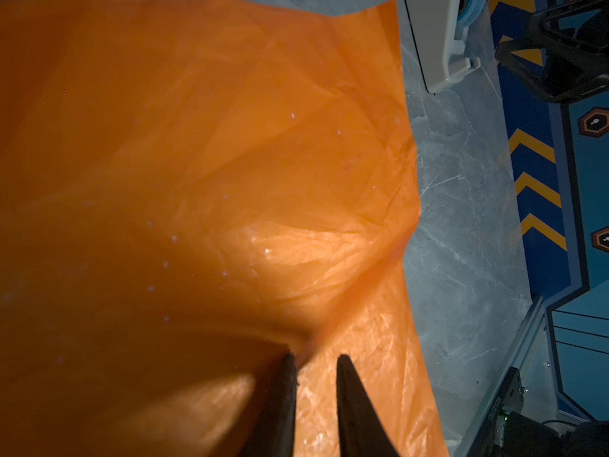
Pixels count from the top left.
Check whether the distance from the camera to the spot at [19, 85] is below 10 cm. Yes.
what depth is the spot at [284, 99] at
[centimetres] Digits only. 8.9
Tell me if the spot at [518, 178] is beyond 120 cm from the camera. No.
Looking at this photo, what's the depth of the spot at [140, 107] in centimetres? Digits only. 6.8
The spot at [302, 197] — depth in centimetres? Digits only. 8.9
Say whether the spot at [126, 188] is located less than 3 cm from the camera that shot this. No.
How distant is the spot at [284, 99] from the spot at [126, 188] in centimetres? Digits only. 5.4
